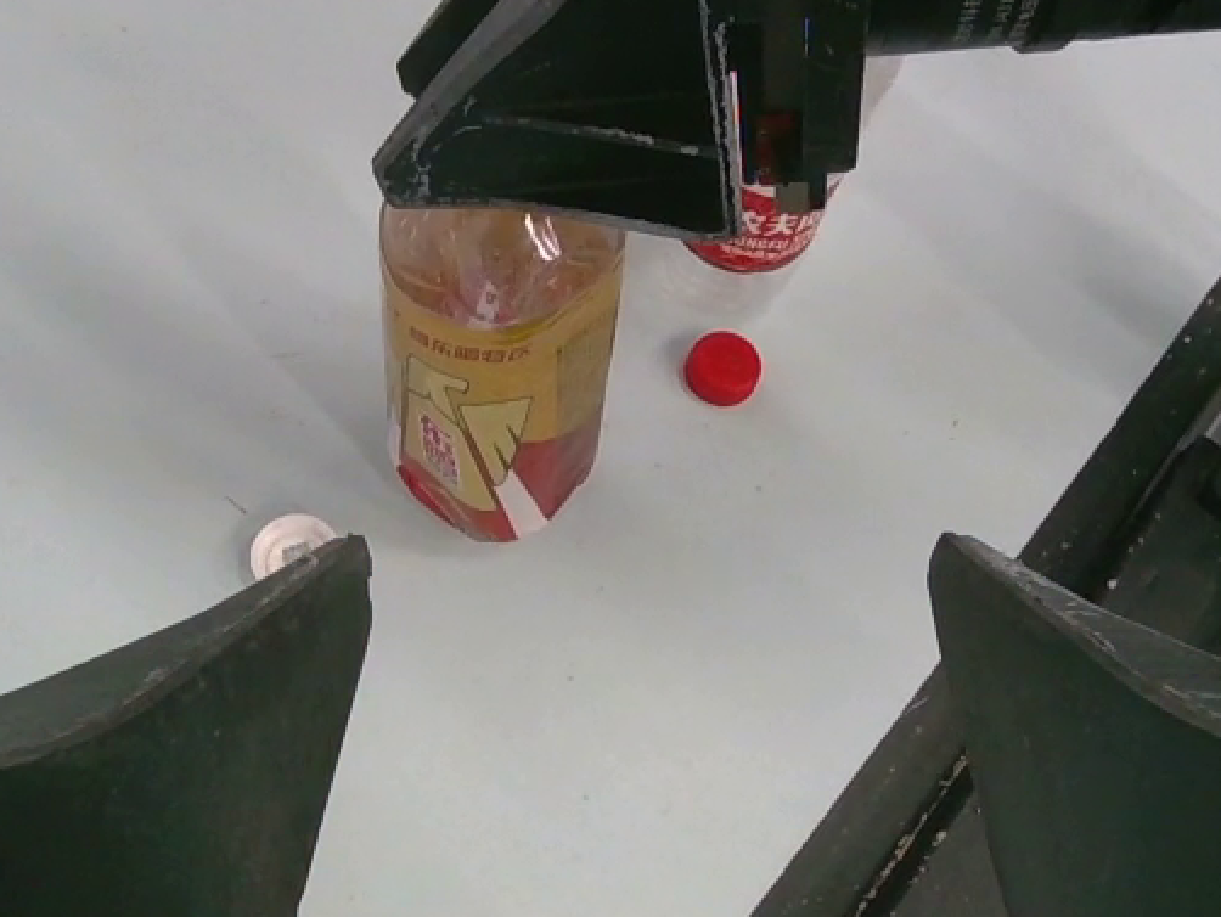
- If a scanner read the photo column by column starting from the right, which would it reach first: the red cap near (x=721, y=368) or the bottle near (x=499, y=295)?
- the red cap
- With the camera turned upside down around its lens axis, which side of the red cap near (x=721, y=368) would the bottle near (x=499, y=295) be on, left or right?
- right
